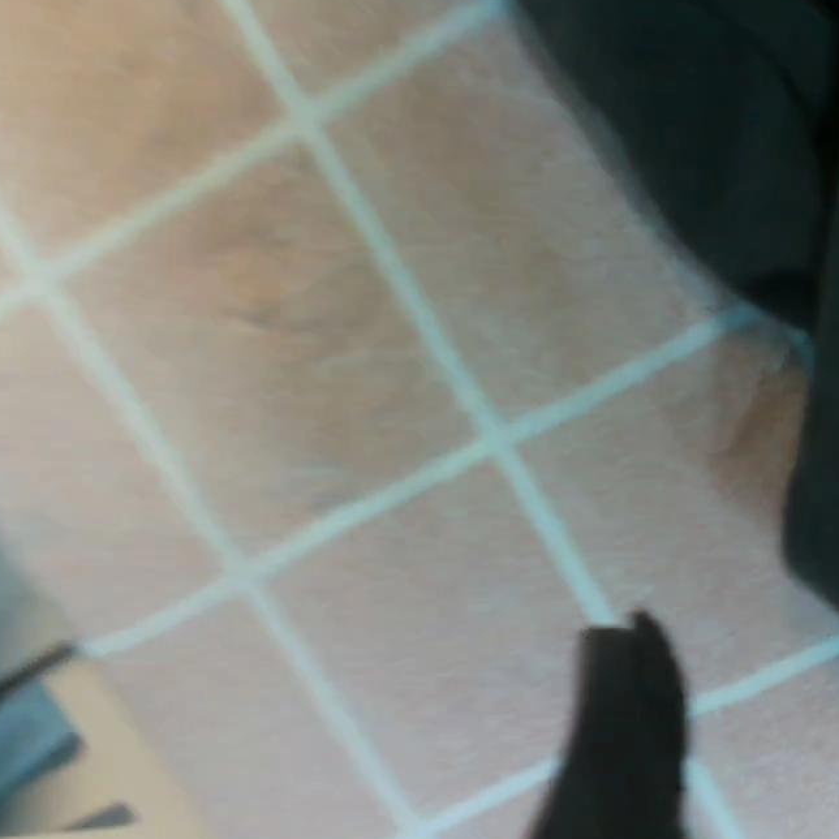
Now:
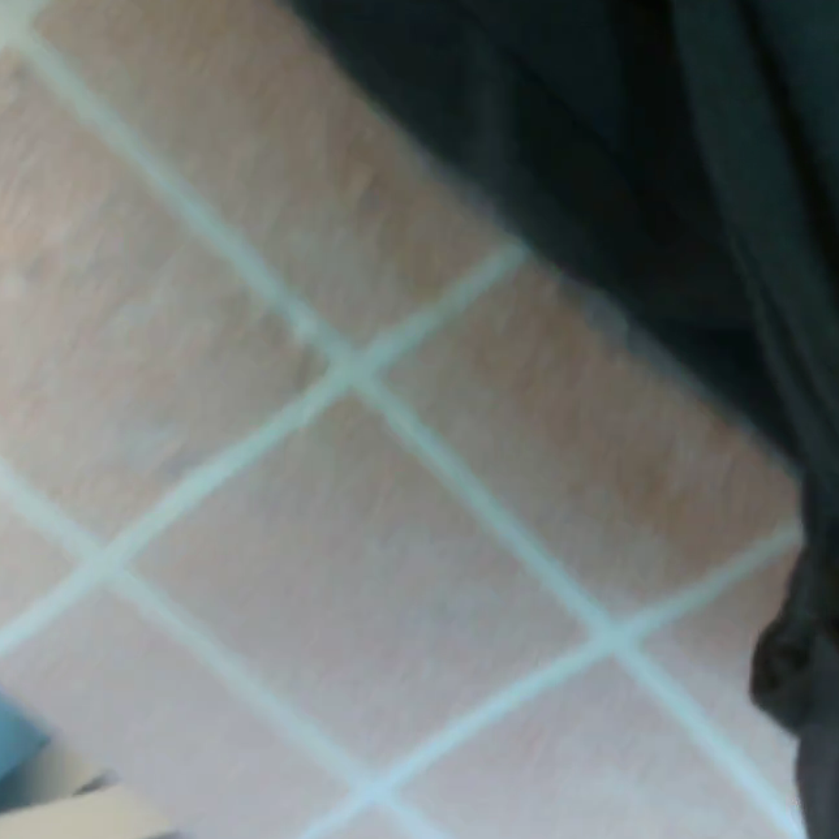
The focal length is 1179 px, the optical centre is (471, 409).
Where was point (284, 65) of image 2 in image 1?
[505, 191]
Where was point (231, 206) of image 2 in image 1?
[434, 291]
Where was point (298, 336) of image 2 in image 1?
[460, 404]
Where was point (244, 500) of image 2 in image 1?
[379, 539]
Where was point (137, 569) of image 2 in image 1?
[268, 586]
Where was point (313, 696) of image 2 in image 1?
[392, 730]
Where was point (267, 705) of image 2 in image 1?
[350, 733]
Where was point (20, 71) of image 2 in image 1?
[303, 158]
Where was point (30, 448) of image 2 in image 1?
[214, 464]
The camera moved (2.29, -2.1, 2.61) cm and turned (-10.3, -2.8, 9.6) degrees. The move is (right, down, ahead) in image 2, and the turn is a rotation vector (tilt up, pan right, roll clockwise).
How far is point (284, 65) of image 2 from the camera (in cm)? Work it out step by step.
In image 1: (505, 191)
Lens distortion: small
Without the rotation = (505, 191) rotated by (10.3, 2.8, -9.6) degrees = (509, -46)
Shift in x = 509 - 284 = 225 px
Pixels from centre = 509 - 471 = 38 px
Depth = (focal length * move right - pixels from centre * move ahead) / shift = (1179 * 2.29 - 38 * 2.61) / 225 = (2699.91 - 99.18) / 225 = 2600.73 / 225 = 11.6 cm
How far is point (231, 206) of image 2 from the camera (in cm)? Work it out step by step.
In image 1: (434, 291)
Lens distortion: small
Without the rotation = (434, 291) rotated by (10.3, 2.8, -9.6) degrees = (453, 75)
Shift in x = 453 - 231 = 222 px
Pixels from centre = 453 - 471 = -18 px
Depth = (focal length * move right - pixels from centre * move ahead) / shift = (1179 * 2.29 - (-18) * 2.61) / 222 = (2699.91 - (-46.98)) / 222 = 2746.89 / 222 = 12.4 cm
